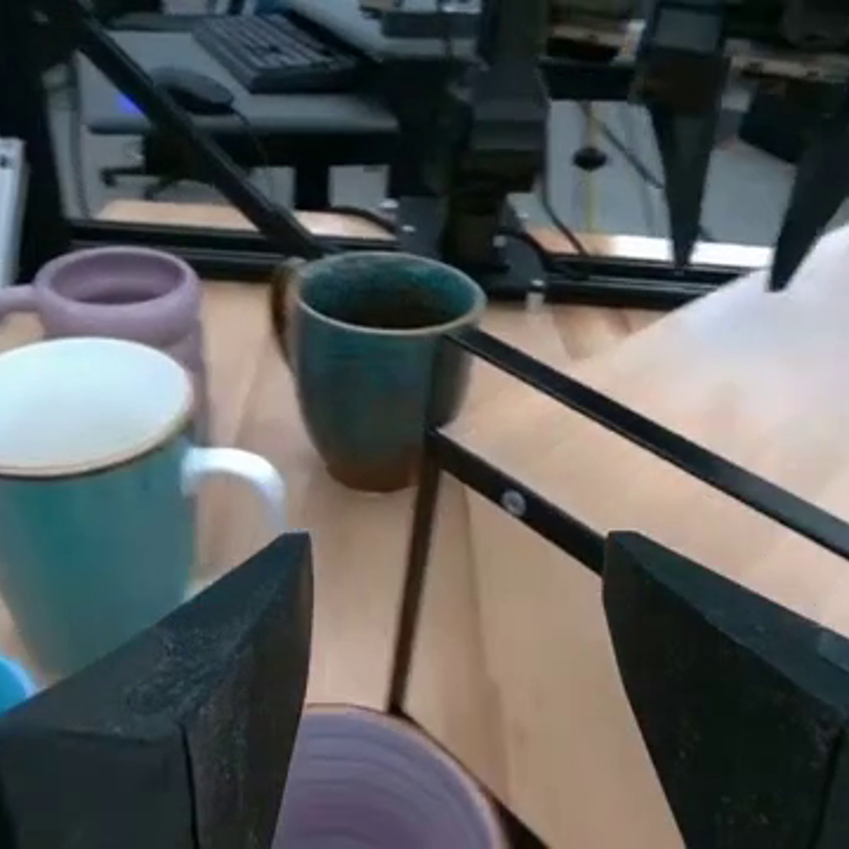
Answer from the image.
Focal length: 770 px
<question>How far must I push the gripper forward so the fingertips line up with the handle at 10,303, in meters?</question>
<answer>0.299 m</answer>
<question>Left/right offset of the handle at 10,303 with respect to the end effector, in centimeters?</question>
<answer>21.2 cm left</answer>
